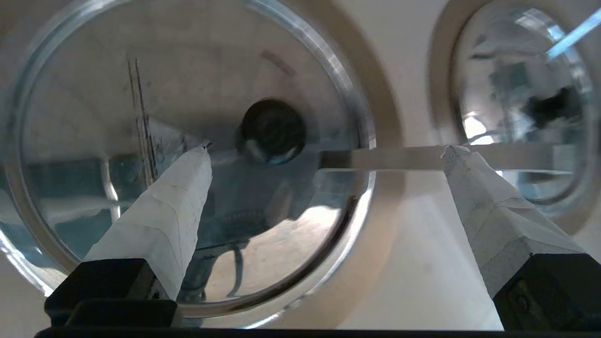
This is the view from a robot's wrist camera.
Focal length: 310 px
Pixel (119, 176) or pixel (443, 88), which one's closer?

pixel (119, 176)

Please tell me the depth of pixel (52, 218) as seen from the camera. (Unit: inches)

about 6.7in

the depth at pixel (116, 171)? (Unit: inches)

about 7.2in

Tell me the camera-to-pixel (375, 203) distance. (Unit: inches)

about 9.8in

